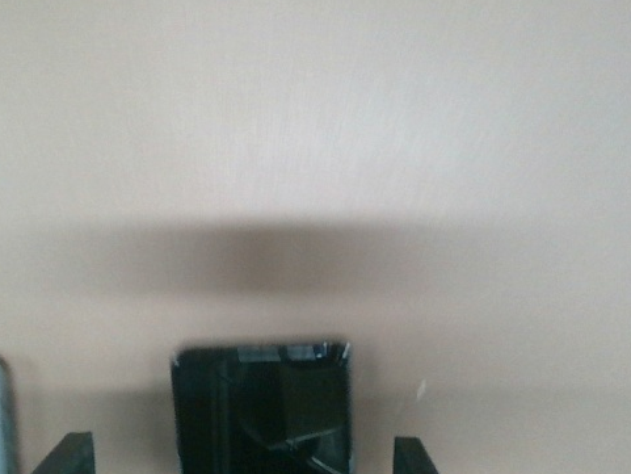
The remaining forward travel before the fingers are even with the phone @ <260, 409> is 4.4 centimeters.
